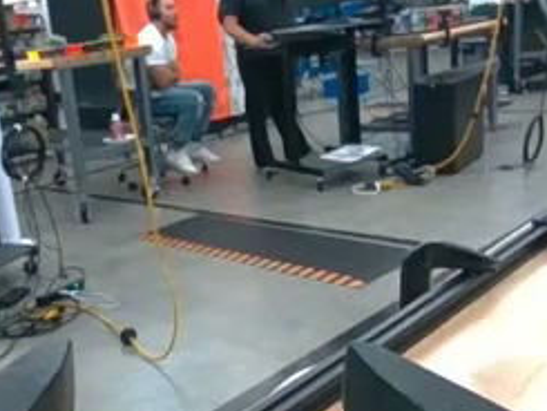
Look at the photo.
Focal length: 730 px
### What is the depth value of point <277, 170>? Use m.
4.90

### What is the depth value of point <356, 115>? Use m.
4.36

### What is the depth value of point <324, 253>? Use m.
3.33

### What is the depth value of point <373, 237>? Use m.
3.48

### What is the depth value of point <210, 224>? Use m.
3.92

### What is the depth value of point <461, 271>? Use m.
0.68

